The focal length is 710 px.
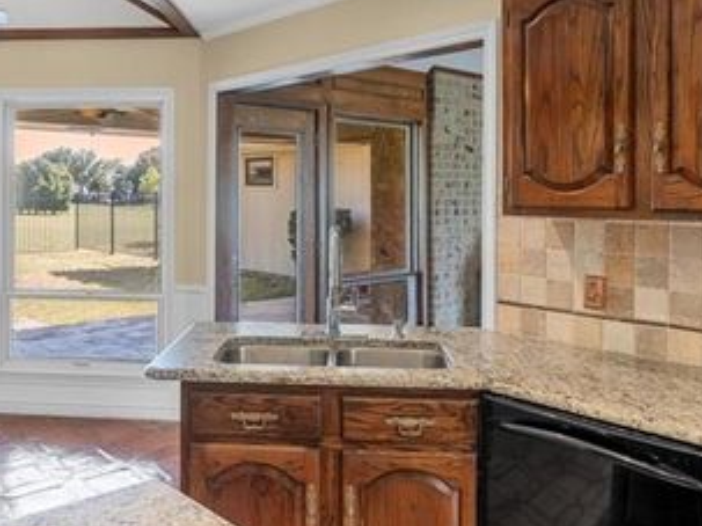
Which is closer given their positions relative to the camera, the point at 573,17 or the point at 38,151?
the point at 573,17

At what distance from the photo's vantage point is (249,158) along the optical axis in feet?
15.2

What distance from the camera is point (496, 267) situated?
2924 mm

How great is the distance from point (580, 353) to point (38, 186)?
3.56 metres

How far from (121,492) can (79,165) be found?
12.1ft

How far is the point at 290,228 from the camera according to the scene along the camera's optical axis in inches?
192

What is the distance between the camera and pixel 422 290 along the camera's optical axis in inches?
213

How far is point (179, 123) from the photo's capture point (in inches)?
175

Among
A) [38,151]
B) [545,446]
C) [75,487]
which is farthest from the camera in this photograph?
[38,151]

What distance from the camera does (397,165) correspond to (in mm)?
5365

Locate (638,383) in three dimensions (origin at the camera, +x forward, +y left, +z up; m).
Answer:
(2.17, -0.82, -0.34)

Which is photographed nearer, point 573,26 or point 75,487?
point 573,26

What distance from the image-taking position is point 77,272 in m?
4.57

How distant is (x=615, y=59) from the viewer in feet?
7.27

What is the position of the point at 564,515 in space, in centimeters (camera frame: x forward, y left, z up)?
(201, -55, -66)

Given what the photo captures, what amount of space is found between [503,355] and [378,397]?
53 cm

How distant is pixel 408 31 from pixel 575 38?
1.08m

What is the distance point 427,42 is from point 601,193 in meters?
1.24

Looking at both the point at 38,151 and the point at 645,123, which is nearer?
the point at 645,123

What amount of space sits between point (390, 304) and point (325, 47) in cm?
227

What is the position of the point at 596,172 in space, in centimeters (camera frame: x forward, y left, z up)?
(229, -76, 29)

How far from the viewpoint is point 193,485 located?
2.26m

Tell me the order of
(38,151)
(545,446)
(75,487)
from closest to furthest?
(545,446), (75,487), (38,151)
